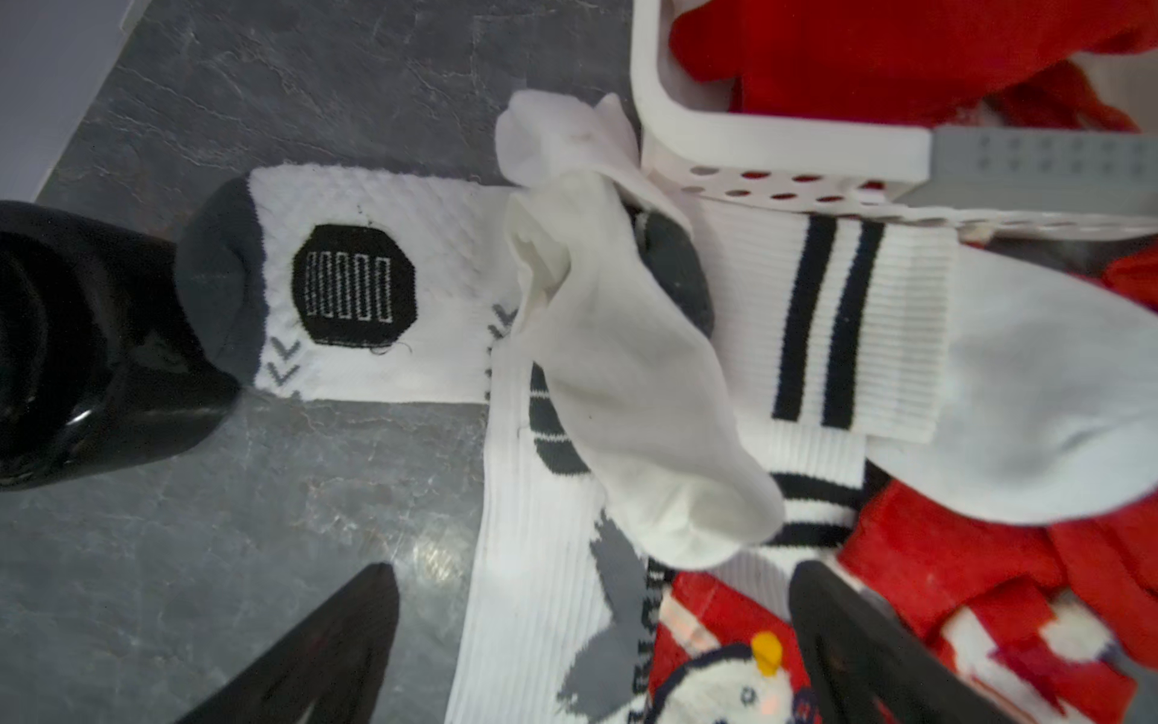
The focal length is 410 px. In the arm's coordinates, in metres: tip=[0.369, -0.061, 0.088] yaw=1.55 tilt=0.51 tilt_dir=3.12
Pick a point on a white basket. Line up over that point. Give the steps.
White basket: pixel (769, 161)
Going straight down, the gripper lands at: (583, 499)
Gap right in the image ~ 0.040 m
Gap up in the image ~ 0.089 m
Image right, in the arm's axes = (cos(yaw), sin(yaw)) = (cos(1.55), sin(1.55)) = (0.021, 1.000)
Image up, in the arm's axes = (-sin(yaw), cos(yaw)) = (-1.000, 0.021)
Move = gap right * image right + gap up * image up = 0.040 * (0.021, 1.000) + 0.089 * (-1.000, 0.021) = (-0.088, 0.042) m
Target = tip + move = (0.369, -0.061) + (-0.088, 0.042) = (0.281, -0.019) m
Length of the move = sqrt((-0.088)**2 + 0.042**2) = 0.098 m
Lined up already (within 0.02 m)? 0.098 >= 0.02, so no
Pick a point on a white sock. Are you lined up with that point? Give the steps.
White sock: pixel (1039, 454)
Going straight down, the gripper lands at: (583, 499)
Gap right in the image ~ 0.140 m
Gap up in the image ~ 0.023 m
Image right, in the arm's axes = (cos(yaw), sin(yaw)) = (cos(1.55), sin(1.55)) = (0.021, 1.000)
Image up, in the arm's axes = (-sin(yaw), cos(yaw)) = (-1.000, 0.021)
Move = gap right * image right + gap up * image up = 0.140 * (0.021, 1.000) + 0.023 * (-1.000, 0.021) = (-0.020, 0.140) m
Target = tip + move = (0.369, -0.061) + (-0.020, 0.140) = (0.349, 0.079) m
Length of the move = sqrt((-0.020)**2 + 0.140**2) = 0.141 m
Lined up (within 0.02 m)? 0.141 >= 0.02, so no
